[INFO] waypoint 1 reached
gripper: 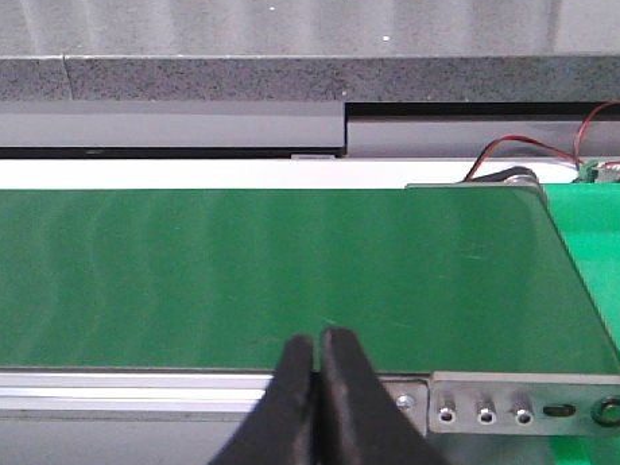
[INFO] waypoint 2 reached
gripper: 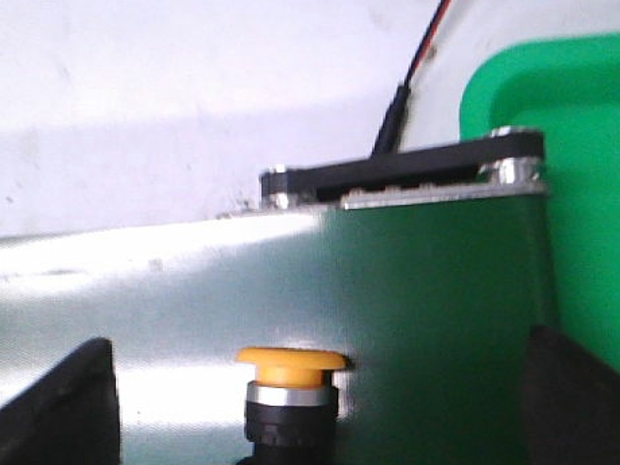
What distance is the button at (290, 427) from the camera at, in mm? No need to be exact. 223mm
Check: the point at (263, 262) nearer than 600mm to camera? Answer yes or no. yes
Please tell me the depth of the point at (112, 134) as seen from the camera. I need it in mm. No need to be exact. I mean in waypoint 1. 586mm
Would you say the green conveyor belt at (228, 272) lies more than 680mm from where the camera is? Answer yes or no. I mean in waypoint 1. no
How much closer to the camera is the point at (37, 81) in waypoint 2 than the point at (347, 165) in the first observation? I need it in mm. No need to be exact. 207mm
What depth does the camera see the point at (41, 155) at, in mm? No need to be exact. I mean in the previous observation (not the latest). 600mm
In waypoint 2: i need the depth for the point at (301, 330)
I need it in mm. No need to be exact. 249mm
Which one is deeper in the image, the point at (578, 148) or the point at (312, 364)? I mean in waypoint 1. the point at (578, 148)
